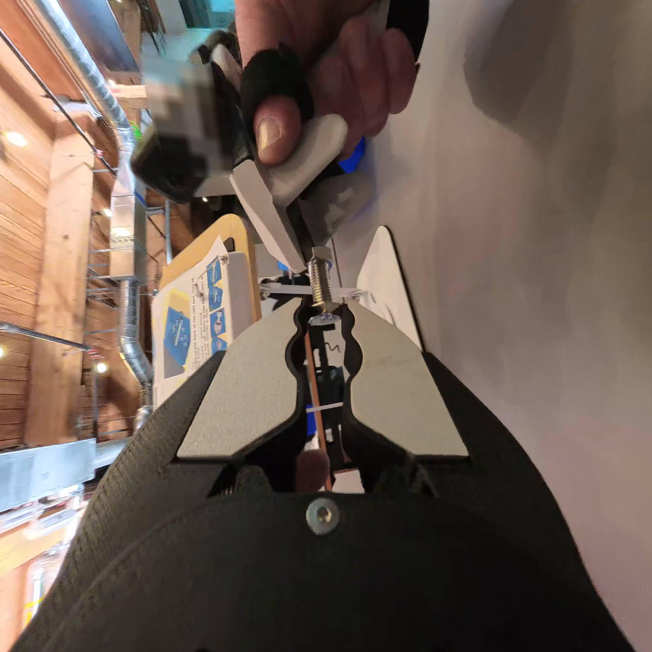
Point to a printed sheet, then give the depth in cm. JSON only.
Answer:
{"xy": [190, 318], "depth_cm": 36.3}

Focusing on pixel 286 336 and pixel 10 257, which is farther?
pixel 10 257

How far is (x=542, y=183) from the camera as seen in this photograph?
122 mm

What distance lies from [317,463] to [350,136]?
6.76 inches

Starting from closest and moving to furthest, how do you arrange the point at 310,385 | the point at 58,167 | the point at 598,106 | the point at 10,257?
the point at 598,106 → the point at 310,385 → the point at 10,257 → the point at 58,167

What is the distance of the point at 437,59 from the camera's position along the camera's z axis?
0.18m

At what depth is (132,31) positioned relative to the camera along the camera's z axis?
4675 mm

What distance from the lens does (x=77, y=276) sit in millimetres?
2953

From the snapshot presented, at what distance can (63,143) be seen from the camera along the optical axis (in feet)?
10.96

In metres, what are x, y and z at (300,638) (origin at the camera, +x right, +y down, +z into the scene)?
(-0.003, 0.042, 0.037)

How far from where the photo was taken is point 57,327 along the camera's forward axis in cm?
278.6

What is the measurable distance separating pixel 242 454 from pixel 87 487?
3922 mm

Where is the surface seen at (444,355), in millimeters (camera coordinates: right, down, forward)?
(96, 23, 220)

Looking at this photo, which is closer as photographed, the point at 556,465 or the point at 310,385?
the point at 556,465

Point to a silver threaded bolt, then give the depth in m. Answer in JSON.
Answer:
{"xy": [319, 282], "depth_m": 0.135}

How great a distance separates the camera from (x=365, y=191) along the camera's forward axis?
162 millimetres

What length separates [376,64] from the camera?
0.14m

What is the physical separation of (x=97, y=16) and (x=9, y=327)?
3677mm

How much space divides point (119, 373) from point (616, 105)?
4.89m
